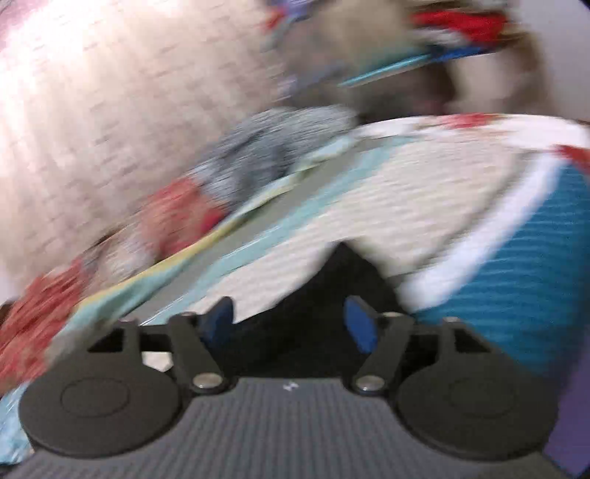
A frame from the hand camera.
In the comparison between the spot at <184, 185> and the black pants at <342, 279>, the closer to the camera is the black pants at <342, 279>.
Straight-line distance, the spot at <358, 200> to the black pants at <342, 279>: 0.205 m.
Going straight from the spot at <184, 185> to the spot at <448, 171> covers 0.748 m.
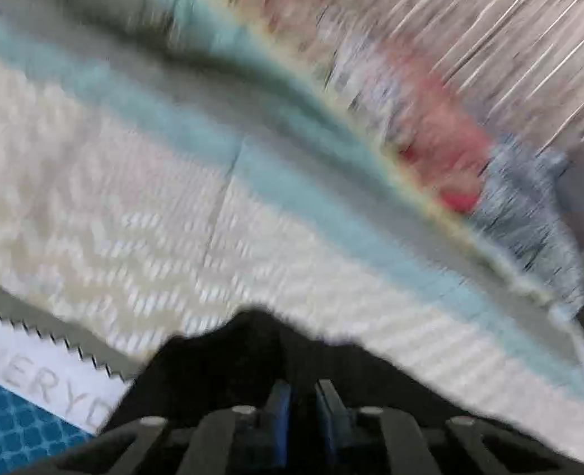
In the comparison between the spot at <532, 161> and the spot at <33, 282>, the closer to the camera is the spot at <33, 282>.
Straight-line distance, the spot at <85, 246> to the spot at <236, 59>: 0.422 m.
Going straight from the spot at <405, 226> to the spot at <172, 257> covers 0.424 m.
